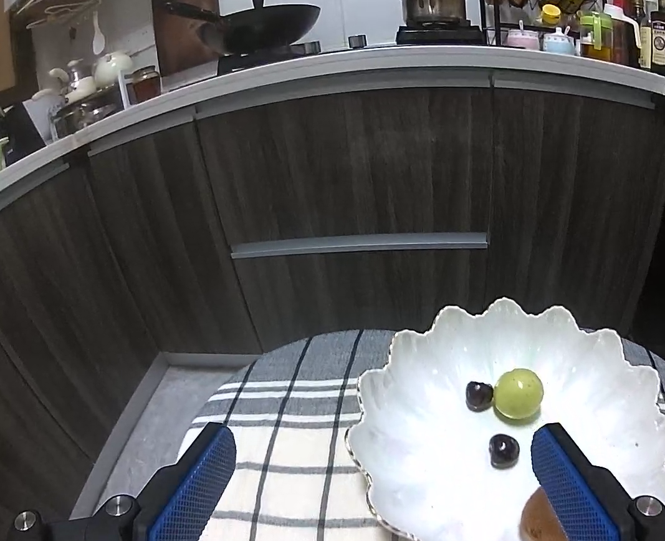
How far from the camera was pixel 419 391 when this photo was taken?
0.347m

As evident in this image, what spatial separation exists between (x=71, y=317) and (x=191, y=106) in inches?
22.64

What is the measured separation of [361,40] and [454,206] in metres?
0.406

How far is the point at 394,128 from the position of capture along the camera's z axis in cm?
69.0

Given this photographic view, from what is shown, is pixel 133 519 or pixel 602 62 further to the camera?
pixel 602 62

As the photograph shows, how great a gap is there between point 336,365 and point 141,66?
1.399 m

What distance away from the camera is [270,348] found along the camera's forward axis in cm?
105.1

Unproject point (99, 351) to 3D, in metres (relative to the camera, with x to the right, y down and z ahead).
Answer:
(-0.641, 0.193, 0.888)

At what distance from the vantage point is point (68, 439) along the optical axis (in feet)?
2.356

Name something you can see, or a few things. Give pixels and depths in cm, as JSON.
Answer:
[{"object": "kiwi", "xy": [540, 523], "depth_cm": 19.1}, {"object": "scalloped plate", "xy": [631, 432], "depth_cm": 24.5}, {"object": "checked cloth", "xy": [288, 495], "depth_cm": 30.0}, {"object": "green grape", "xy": [518, 392], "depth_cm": 30.1}]

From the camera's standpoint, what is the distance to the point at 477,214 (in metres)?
0.745

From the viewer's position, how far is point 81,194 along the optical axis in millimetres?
837

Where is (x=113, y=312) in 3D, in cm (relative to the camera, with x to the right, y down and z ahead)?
(-62.5, 9.6, 95.6)

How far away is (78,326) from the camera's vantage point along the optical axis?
2.696 ft

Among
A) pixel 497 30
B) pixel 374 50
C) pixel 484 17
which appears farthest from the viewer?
pixel 484 17

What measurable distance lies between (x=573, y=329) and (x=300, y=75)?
608 mm

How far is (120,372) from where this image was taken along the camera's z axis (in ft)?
3.170

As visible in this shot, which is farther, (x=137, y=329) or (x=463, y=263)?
(x=137, y=329)
